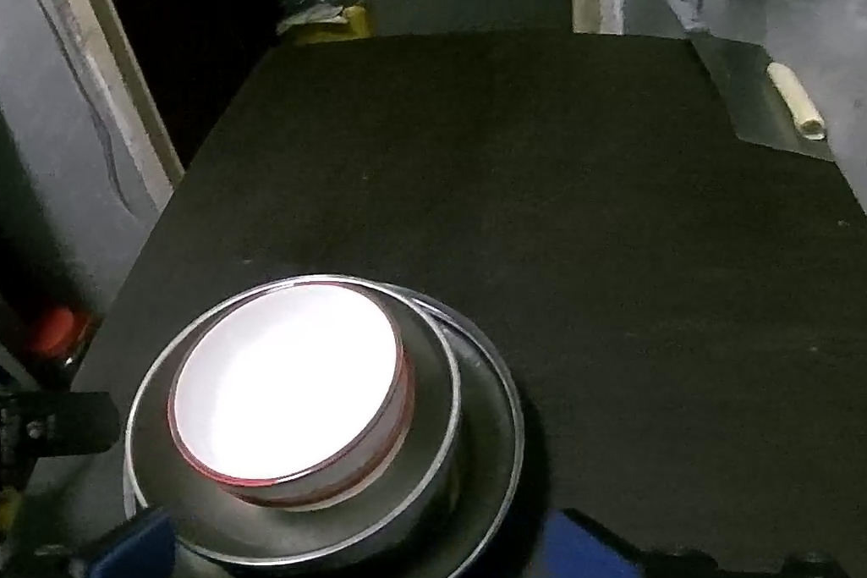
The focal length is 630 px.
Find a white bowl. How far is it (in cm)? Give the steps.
Pixel: (293, 397)
Opposite edges: (173, 438), (407, 359)
Size in pixels = sqrt((407 - 173)^2 + (438 - 359)^2) = 247 px
Physical size: about 8.6 cm
Depth = focal length * physical size / size in pixels = 630 * 8.6 / 247 = 21.9 cm
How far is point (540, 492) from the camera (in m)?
0.25
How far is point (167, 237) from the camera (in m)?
0.40
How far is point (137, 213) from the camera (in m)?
1.10
